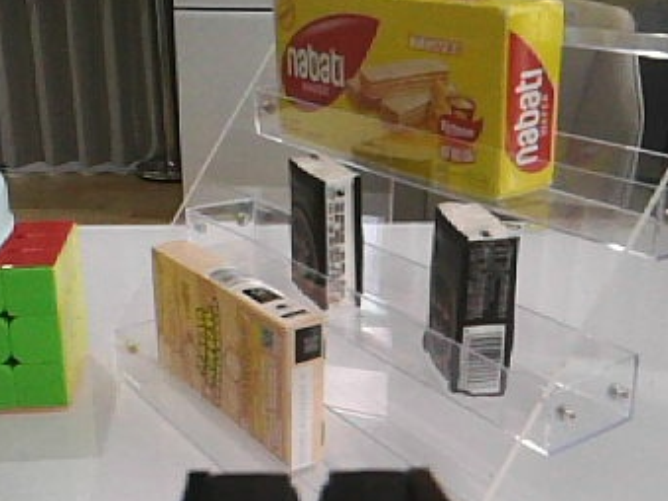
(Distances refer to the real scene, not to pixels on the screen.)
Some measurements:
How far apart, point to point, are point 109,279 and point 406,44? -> 37.1 cm
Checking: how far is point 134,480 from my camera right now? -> 49.7 cm
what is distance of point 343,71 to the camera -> 54.2 cm
